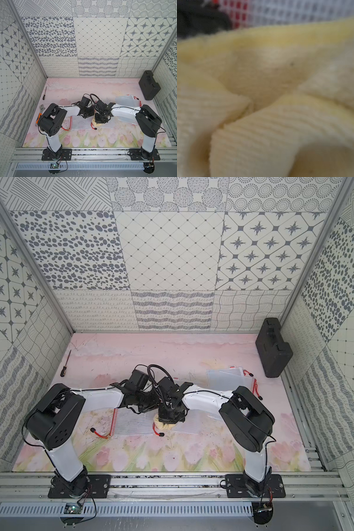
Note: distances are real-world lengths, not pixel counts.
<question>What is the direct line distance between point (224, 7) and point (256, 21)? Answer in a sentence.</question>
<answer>That's roughly 1.5 cm.</answer>
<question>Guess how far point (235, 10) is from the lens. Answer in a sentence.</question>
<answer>Point (235, 10) sits about 6.8 cm away.</answer>
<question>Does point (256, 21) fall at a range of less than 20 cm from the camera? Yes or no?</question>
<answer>Yes.</answer>
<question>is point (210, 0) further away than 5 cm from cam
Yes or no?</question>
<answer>Yes.</answer>
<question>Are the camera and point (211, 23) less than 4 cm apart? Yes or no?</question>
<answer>No.</answer>
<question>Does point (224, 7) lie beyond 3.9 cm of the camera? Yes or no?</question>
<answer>Yes.</answer>
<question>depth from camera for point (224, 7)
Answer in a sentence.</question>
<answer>I'd say 6.9 cm.</answer>
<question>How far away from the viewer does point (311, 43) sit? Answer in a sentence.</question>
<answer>I'd estimate 5.9 cm.</answer>
